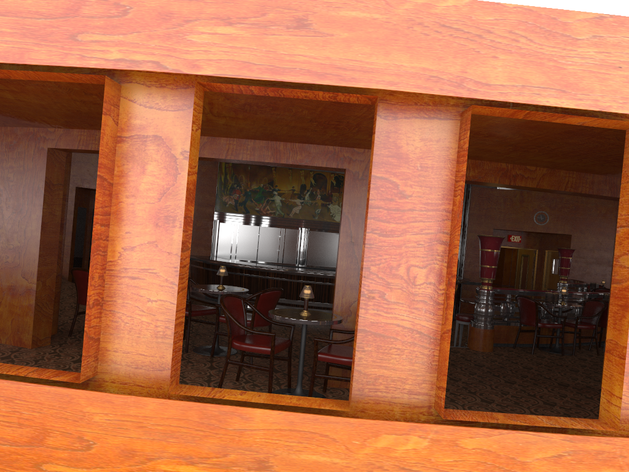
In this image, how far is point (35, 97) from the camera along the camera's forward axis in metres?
4.09

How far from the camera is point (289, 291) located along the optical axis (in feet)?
38.9

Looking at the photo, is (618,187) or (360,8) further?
(618,187)

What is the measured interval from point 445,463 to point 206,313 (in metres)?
4.21

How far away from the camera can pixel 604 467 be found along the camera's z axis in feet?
8.14

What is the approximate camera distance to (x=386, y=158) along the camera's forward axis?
2.63 meters

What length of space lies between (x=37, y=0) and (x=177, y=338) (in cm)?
168

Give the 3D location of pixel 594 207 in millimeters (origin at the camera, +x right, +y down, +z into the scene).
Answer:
(7439, -958, 14450)

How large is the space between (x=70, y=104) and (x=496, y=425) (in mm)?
3749

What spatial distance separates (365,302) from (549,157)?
9.52 ft

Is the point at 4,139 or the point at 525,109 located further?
the point at 4,139

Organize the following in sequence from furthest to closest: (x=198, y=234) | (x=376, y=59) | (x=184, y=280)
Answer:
(x=198, y=234) → (x=184, y=280) → (x=376, y=59)

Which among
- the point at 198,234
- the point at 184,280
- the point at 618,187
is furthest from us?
the point at 198,234

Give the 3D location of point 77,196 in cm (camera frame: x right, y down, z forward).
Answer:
(-555, -110, 1276)

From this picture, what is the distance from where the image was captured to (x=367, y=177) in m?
5.10

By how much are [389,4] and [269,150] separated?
2.82m

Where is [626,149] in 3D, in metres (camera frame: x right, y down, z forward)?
(1.53, -0.46, 2.67)

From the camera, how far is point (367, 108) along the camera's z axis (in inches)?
139

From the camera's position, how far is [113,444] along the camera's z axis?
8.10ft

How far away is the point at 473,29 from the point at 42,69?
2091 millimetres

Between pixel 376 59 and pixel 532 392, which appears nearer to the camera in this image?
pixel 376 59

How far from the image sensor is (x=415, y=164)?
263 centimetres

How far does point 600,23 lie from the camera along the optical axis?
244cm
